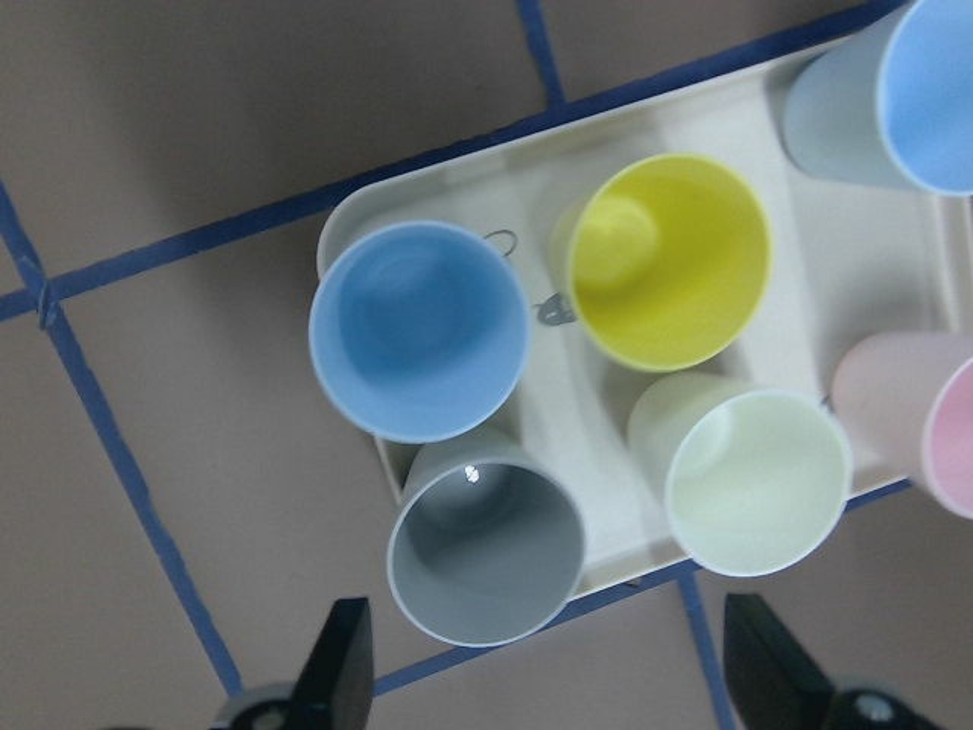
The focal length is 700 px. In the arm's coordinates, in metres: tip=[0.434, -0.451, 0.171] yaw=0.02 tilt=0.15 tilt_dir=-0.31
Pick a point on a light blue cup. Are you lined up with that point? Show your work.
Light blue cup: at (420, 312)
Where the gripper would land: (480, 464)
Error right in the picture ≈ -0.020 m
Error up in the picture ≈ 0.057 m
Picture right, in the arm's axes = (cos(yaw), sin(yaw)) = (cos(0.02), sin(0.02)) = (1.000, 0.020)
Picture up, in the arm's axes = (-sin(yaw), cos(yaw)) = (-0.020, 1.000)
Move = error right × picture right + error up × picture up = -0.020 × (1.000, 0.020) + 0.057 × (-0.020, 1.000) = (-0.021, 0.057) m
Target = tip + move = (0.434, -0.451) + (-0.021, 0.057) = (0.413, -0.394) m
Length of the move = √((-0.021)² + 0.057²) = 0.061 m
Lined up (within 0.02 m)? 0.061 ≥ 0.02, so no
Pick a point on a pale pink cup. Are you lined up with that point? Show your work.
Pale pink cup: at (903, 384)
Where the gripper would land: (480, 464)
Error right in the picture ≈ 0.183 m
Error up in the picture ≈ 0.023 m
Picture right, in the arm's axes = (cos(yaw), sin(yaw)) = (cos(0.02), sin(0.02)) = (1.000, 0.020)
Picture up, in the arm's axes = (-sin(yaw), cos(yaw)) = (-0.020, 1.000)
Move = error right × picture right + error up × picture up = 0.183 × (1.000, 0.020) + 0.023 × (-0.020, 1.000) = (0.183, 0.027) m
Target = tip + move = (0.434, -0.451) + (0.183, 0.027) = (0.617, -0.424) m
Length of the move = √(0.183² + 0.027²) = 0.185 m
Lined up (within 0.02 m)? 0.185 ≥ 0.02, so no
